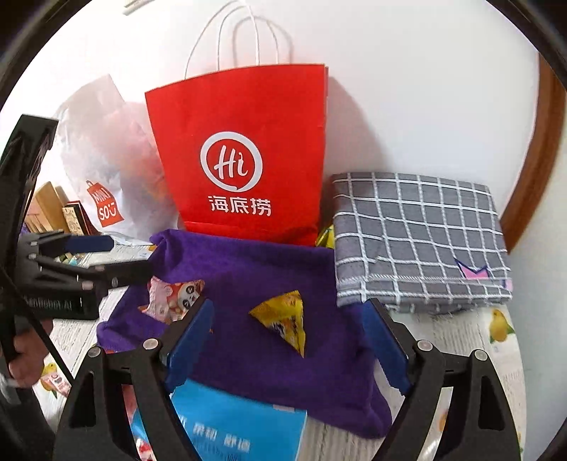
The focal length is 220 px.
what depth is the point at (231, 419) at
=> ~5 inches
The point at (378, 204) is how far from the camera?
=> ~13 inches
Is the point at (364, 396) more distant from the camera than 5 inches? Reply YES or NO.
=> YES
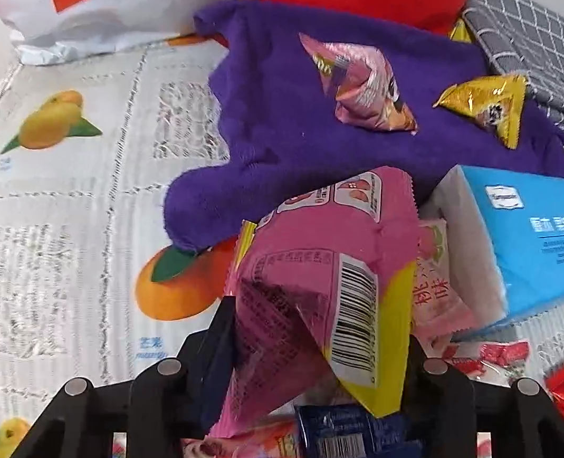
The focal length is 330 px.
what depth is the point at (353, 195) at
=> ~5 inches
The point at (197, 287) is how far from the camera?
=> ~6 inches
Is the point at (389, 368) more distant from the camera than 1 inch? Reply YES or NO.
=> YES
